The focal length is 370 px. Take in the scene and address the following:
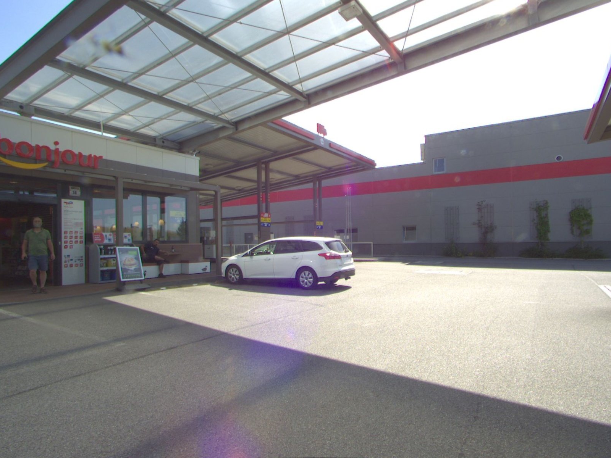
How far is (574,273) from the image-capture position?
15.3 metres

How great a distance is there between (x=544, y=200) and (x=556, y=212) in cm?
106

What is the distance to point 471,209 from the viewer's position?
27153 mm

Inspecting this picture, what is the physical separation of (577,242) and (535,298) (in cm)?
1847

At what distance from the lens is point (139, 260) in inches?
420

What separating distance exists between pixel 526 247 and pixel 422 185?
8428 mm

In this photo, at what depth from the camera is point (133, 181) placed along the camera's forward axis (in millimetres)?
12574

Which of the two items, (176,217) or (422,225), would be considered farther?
(422,225)

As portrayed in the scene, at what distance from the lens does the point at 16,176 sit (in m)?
9.94

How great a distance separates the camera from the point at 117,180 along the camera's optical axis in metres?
10.5

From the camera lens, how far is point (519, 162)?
25509mm

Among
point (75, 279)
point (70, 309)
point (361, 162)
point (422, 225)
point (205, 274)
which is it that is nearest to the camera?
point (70, 309)

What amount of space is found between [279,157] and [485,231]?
15.8 meters

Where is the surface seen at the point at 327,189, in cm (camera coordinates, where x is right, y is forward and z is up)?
(205, 3384, 345)

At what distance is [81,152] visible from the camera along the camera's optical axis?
37.1 ft

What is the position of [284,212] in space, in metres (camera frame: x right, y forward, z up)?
(-2.01, 36.43, 1.58)

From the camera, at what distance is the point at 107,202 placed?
701 inches

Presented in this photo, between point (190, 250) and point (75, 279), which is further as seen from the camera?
point (190, 250)

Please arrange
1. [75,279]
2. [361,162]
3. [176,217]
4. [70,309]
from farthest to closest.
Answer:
[361,162] > [176,217] > [75,279] > [70,309]

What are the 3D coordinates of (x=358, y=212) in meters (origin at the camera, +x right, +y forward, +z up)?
(4.53, 32.16, 1.34)

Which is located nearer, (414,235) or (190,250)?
(190,250)

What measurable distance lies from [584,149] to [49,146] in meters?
28.2

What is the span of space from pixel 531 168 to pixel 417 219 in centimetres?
839
